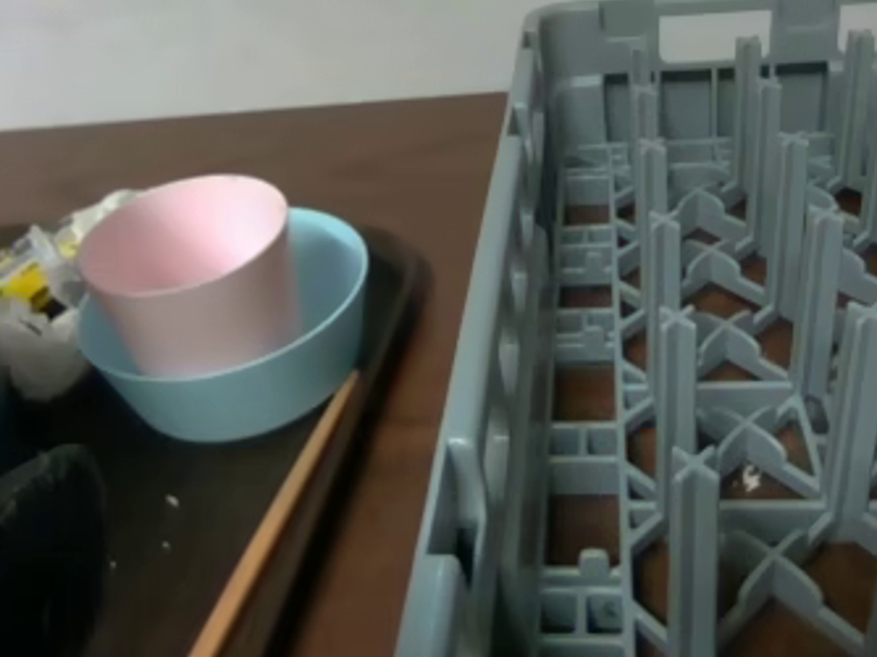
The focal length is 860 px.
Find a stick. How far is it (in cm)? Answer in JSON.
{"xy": [227, 613], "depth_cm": 26.4}
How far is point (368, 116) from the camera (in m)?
0.603
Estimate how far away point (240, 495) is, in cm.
31.1
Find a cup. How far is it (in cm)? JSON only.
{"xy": [185, 258], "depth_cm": 34.0}
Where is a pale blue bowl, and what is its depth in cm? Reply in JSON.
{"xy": [237, 403], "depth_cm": 31.2}
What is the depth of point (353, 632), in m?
0.262
